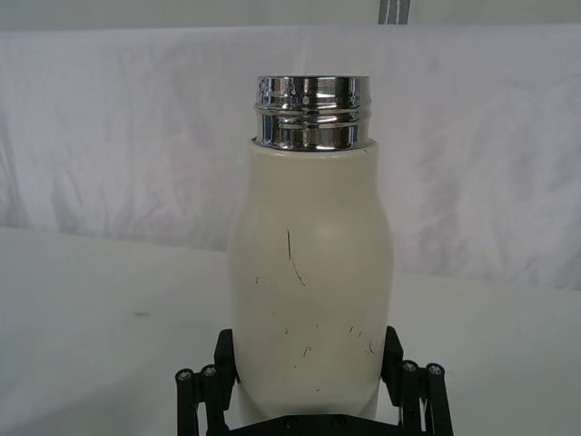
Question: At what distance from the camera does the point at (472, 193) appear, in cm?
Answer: 49cm.

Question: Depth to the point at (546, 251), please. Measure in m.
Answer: 0.50m.

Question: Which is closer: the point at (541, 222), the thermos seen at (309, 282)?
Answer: The thermos seen at (309, 282).

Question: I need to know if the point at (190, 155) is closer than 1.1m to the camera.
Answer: Yes.

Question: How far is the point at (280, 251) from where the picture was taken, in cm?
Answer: 12cm.

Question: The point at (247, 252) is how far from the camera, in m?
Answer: 0.13m.

